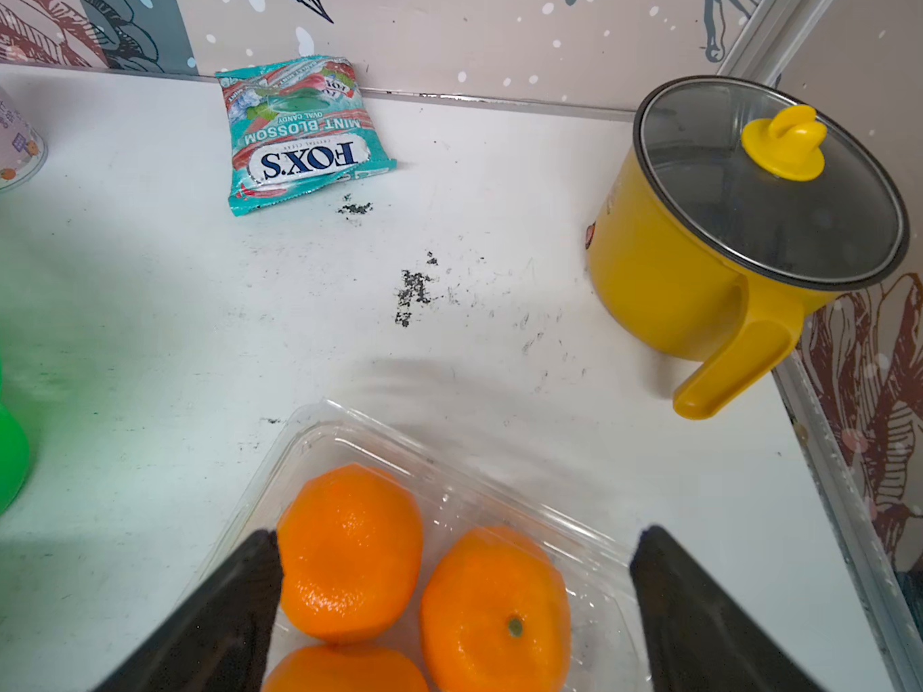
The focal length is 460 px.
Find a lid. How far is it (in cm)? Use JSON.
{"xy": [812, 223], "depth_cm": 26.0}
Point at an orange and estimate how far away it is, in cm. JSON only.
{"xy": [351, 523], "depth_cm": 21.9}
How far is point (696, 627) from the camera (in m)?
0.072
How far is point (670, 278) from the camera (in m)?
0.288
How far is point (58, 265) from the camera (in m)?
0.328
